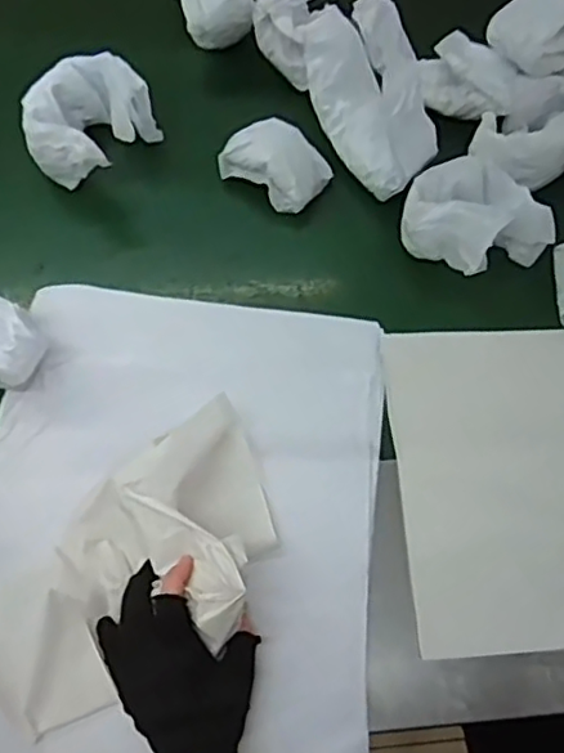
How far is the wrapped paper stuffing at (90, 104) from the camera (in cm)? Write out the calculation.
Opposite edges: (26, 148), (146, 83)
Actual span ~ 14.5 cm
Span in pixels = sqrt((146 - 26)**2 + (148 - 83)**2) = 136 px
Focal length ~ 730 px
Distance = focal length * actual span / span in pixels = 730 * 14.5 / 136 = 77.8 cm
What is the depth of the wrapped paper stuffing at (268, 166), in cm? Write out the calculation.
Opposite edges: (230, 136), (322, 191)
Actual span ~ 11.5 cm
Span in pixels = sqrt((322 - 230)**2 + (191 - 136)**2) = 107 px
Distance = focal length * actual span / span in pixels = 730 * 11.5 / 107 = 78.5 cm
